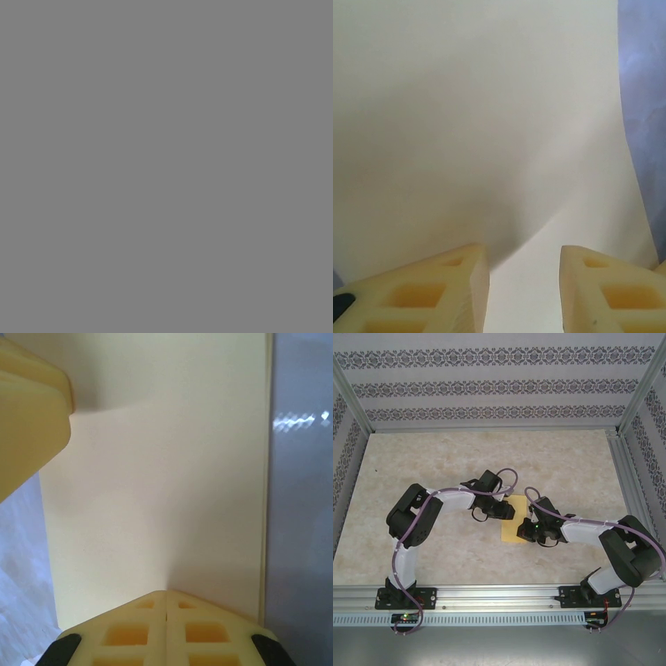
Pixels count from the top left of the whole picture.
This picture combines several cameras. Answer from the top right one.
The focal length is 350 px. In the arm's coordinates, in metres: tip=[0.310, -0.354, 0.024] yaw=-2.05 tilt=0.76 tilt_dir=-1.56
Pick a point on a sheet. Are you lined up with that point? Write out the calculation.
Sheet: at (447, 95)
Going straight down, the gripper lands at: (505, 250)
Offset right in the image ≈ -0.017 m
Offset up in the image ≈ 0.044 m
Image right, in the arm's axes = (cos(yaw), sin(yaw)) = (cos(-2.05), sin(-2.05)) = (-0.461, -0.887)
Image up, in the arm's axes = (-sin(yaw), cos(yaw)) = (0.887, -0.461)
Move = offset right × image right + offset up × image up = -0.017 × (-0.461, -0.887) + 0.044 × (0.887, -0.461) = (0.047, -0.005) m
Target = tip + move = (0.310, -0.354) + (0.047, -0.005) = (0.357, -0.359) m
Length of the move = √(0.047² + (-0.005)²) = 0.047 m
Lined up (within 0.02 m)? 0.047 ≥ 0.02, so no
